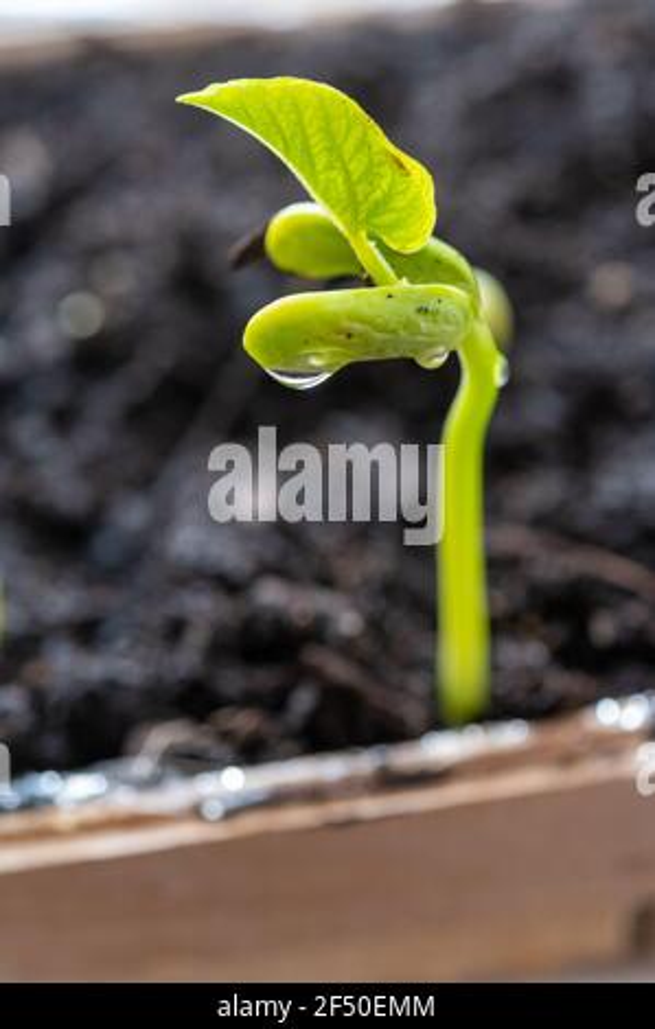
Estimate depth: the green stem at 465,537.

That's 27.0 cm.

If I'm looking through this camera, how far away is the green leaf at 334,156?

Close to 22.7 cm.

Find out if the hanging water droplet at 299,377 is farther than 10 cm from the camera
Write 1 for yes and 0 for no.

1

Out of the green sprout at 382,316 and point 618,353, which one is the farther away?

The more distant is point 618,353.

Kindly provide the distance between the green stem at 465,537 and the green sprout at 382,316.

approx 5.2 cm

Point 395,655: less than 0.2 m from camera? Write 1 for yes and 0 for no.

0

